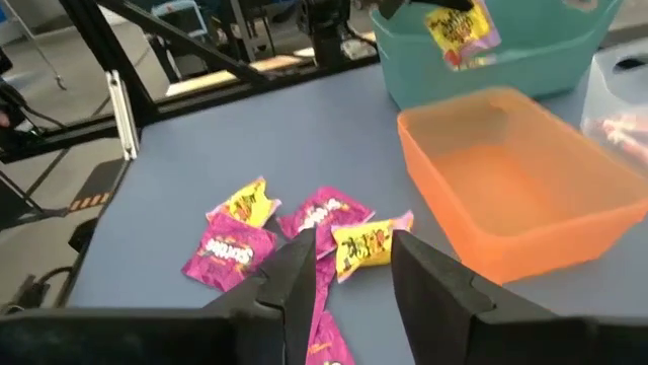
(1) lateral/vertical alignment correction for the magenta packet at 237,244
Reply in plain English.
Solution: 9.8 cm to the left and 11.3 cm down.
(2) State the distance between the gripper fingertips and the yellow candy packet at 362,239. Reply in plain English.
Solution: roughly 18.2 cm
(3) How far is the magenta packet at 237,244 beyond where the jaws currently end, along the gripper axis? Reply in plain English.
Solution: Close to 18.4 cm.
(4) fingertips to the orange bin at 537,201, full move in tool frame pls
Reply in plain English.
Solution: The TCP reaches the orange bin at 537,201 after a tool-frame translation of 18.7 cm to the right, 6.8 cm down and 18.7 cm forward.
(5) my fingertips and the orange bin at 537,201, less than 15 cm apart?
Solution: no
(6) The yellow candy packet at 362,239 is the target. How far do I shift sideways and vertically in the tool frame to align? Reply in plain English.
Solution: Go 2.1 cm to the right and 9.1 cm down.
